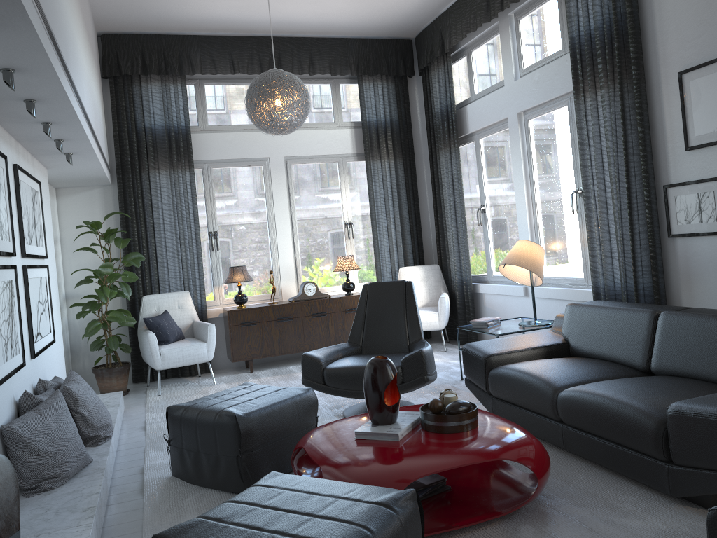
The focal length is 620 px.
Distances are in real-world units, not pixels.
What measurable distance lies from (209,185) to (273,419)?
144 inches

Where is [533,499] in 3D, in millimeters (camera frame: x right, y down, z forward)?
(659, 961, 2332)

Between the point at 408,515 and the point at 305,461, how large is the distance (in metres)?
1.26

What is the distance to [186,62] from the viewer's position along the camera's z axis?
19.7 ft

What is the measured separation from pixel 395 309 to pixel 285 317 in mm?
1854

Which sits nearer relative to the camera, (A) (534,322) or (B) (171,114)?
(A) (534,322)

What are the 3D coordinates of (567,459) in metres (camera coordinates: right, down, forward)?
(0.97, 1.00, 2.87)

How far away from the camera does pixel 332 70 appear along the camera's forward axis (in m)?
6.50

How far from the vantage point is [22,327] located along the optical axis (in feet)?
10.5

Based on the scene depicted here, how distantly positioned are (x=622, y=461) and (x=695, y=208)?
70.1 inches

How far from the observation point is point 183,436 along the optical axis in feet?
10.0

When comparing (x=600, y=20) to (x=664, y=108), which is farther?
(x=600, y=20)

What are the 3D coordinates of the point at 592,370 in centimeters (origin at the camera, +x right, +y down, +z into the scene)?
(118, 64, 312)

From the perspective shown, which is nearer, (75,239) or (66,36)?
(66,36)

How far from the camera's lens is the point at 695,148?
11.8 feet

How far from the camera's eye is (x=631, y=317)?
3.27m

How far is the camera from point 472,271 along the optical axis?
250 inches

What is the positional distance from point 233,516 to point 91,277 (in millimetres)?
4199

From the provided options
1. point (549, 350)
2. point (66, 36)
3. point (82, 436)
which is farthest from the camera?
point (549, 350)

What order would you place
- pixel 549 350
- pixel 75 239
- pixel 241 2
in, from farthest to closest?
1. pixel 75 239
2. pixel 241 2
3. pixel 549 350

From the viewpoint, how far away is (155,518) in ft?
8.77

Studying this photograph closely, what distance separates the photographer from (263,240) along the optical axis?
6.37 meters

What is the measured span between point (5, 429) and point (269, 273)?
3.48m
